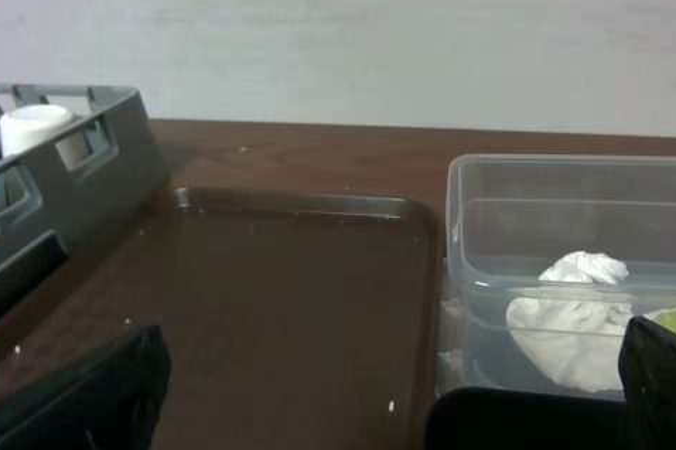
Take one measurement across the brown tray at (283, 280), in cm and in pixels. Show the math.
Actual span ~ 30.4 cm
Opposite edges: (14, 310), (435, 330)
Span in pixels = sqrt((435 - 14)**2 + (330 - 310)**2) = 421 px
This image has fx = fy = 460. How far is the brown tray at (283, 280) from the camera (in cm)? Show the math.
Depth = focal length * actual span / span in pixels = 460 * 30.4 / 421 = 33.2 cm
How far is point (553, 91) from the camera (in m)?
0.567
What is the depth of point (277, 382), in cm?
28.1
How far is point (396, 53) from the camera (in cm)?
57.6
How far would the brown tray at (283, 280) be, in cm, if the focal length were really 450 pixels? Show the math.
Depth = focal length * actual span / span in pixels = 450 * 30.4 / 421 = 32.5 cm
